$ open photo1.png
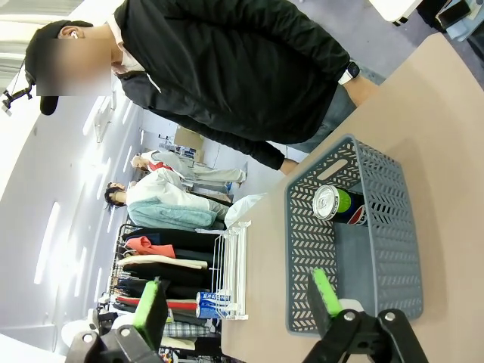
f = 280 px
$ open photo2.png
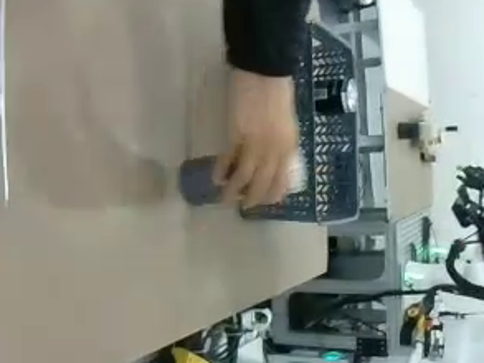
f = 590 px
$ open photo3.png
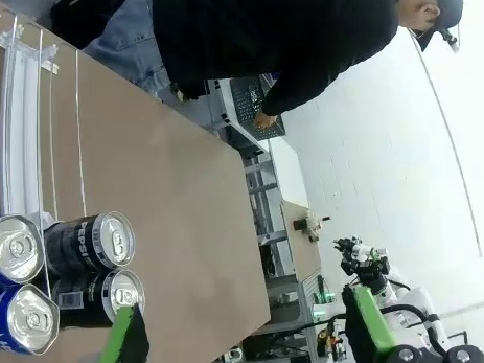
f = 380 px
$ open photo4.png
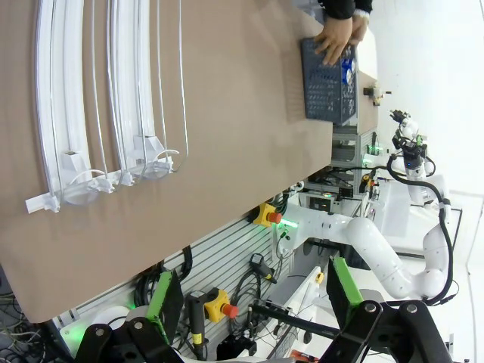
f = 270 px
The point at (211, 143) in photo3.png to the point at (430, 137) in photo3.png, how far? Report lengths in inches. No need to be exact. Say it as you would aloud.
One hundred fifty-nine inches

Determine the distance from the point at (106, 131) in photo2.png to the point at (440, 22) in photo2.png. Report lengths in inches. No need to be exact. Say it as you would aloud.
One hundred seventy-seven inches

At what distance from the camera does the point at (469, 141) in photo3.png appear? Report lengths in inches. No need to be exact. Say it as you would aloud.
One hundred fifty-eight inches

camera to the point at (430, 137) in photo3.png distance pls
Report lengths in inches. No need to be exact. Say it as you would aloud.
One hundred sixty-nine inches

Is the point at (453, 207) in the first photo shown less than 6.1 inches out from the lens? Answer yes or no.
No

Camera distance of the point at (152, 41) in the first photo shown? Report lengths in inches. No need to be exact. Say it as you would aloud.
Twenty-two inches

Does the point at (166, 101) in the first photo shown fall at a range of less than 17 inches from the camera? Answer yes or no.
No

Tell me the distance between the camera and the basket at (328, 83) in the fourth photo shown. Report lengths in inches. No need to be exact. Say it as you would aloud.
Thirty-two inches

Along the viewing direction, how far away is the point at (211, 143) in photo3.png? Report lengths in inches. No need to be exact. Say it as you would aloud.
Forty-three inches

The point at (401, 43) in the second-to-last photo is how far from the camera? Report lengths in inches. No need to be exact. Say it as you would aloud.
One hundred seventy-three inches

